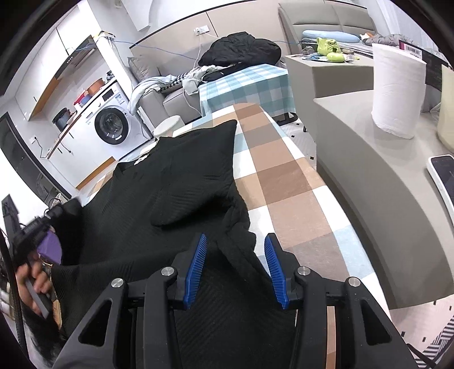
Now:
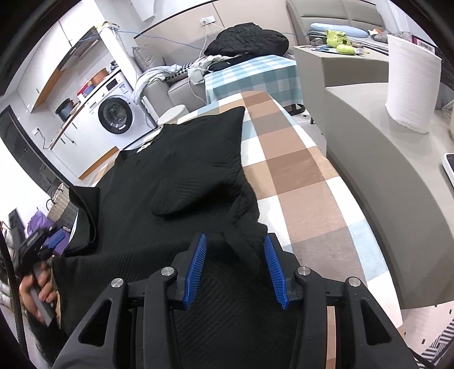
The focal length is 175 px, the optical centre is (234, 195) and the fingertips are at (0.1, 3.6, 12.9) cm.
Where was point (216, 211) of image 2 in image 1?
[211, 220]
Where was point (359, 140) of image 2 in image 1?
[345, 149]
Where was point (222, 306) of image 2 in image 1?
[217, 308]
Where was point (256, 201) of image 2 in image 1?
[246, 211]
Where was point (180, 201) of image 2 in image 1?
[177, 212]
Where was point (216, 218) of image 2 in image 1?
[211, 228]
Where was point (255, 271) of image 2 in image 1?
[246, 277]
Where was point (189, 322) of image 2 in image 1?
[189, 323]
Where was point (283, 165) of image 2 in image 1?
[273, 177]
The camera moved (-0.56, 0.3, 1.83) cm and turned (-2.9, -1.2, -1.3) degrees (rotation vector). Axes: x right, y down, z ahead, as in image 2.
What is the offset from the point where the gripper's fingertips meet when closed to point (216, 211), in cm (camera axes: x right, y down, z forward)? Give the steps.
In image 1: (211, 220)
Lens distortion: small
Without the rotation = (211, 220) rotated by (2.9, 1.2, 1.3) degrees = (214, 210)
Shift in x = 214 − 216 = -2 px, too small to triangulate
Estimated depth ≈ 23.1 cm
Right of the camera = (x − centre x) × depth / focal length = (216 − 234) × 23.1 / 175 = -2.4 cm
Down from the camera = (y − centre y) × depth / focal length = (211 − 195) × 23.1 / 175 = 2.1 cm
From the fingertips = (right, down, depth) − fingertips = (-2.4, 2.1, 23.1) − (0.1, 3.6, 12.9) = (-2.5, -1.5, 10.2) cm
Would the fingertips close on that exact spot? no
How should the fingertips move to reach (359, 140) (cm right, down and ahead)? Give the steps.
In image 1: (345, 149)
Lens distortion: too large to triangulate
Estimated depth ≈ 21.5 cm
Right of the camera ≈ 19.8 cm
Down from the camera ≈ -8.8 cm
From the fingertips = (right, down, depth) − fingertips = (19.8, -8.8, 21.5) − (0.1, 3.6, 12.9) = (19.7, -12.4, 8.6) cm
Would the fingertips close on that exact spot? no
